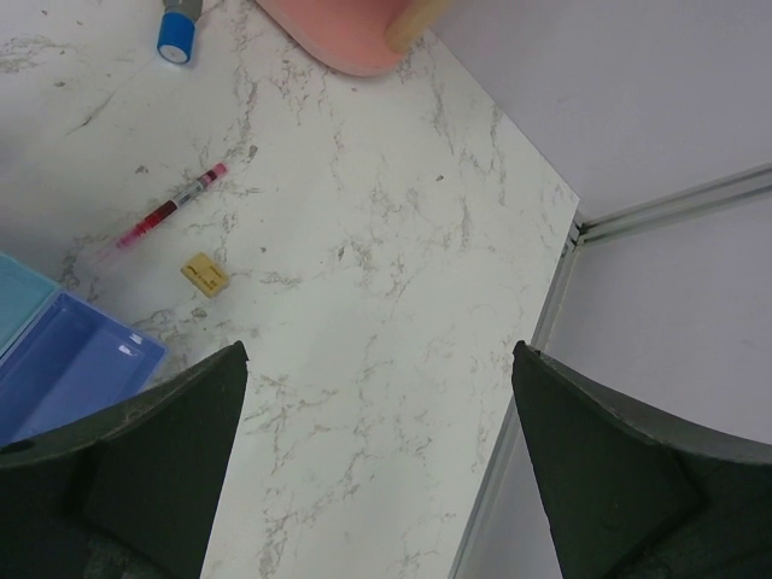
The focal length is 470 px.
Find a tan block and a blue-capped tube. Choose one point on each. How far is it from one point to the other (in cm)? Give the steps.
Tan block: at (203, 274), depth ≈ 38.9 cm
Blue-capped tube: at (179, 29), depth ≈ 40.0 cm
Difference in the image plane ≈ 21.2 cm
Depth difference = 40.0 − 38.9 = 1.1 cm
Total distance = √(difference in the image plane² + depth difference²) = √(21.2² + 1.1²) = 21.2 cm
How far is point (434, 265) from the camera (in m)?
0.544
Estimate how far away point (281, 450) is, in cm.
41.2
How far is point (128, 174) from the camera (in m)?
0.383
